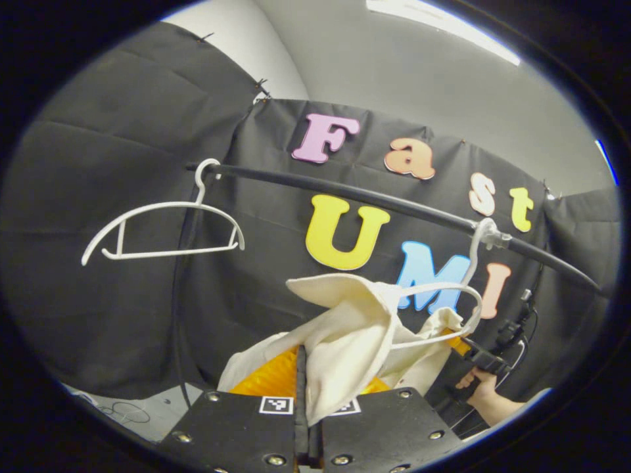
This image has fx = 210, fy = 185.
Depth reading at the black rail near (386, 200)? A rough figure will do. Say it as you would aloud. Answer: three hundred twenty-one millimetres
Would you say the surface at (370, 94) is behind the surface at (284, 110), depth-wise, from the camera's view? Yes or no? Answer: yes
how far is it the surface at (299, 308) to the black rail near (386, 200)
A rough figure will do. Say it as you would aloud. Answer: six hundred seventy-eight millimetres
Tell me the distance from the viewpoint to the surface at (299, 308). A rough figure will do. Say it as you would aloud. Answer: eight hundred thirty-one millimetres
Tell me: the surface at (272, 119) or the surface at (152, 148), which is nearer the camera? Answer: the surface at (152, 148)
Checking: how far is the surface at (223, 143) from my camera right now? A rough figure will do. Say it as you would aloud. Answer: nine hundred thirty-seven millimetres
